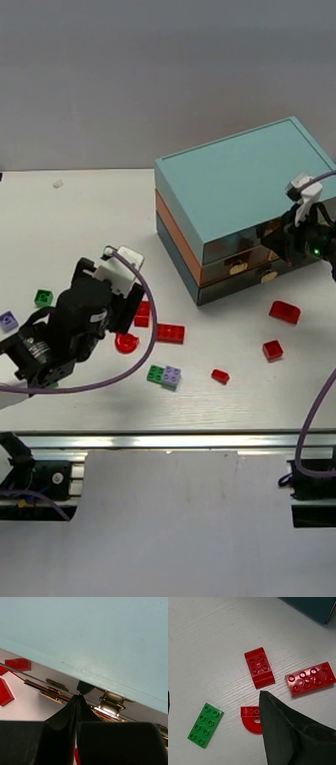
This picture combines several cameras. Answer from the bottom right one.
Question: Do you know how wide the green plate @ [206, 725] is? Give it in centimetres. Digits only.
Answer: 3.3

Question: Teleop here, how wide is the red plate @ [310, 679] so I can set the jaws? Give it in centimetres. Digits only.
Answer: 3.4

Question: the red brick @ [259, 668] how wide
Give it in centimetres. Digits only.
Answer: 3.1

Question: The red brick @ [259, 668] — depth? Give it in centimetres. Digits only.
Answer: 32.8

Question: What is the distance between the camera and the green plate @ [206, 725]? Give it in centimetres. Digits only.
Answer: 33.6

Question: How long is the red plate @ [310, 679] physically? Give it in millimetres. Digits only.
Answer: 65

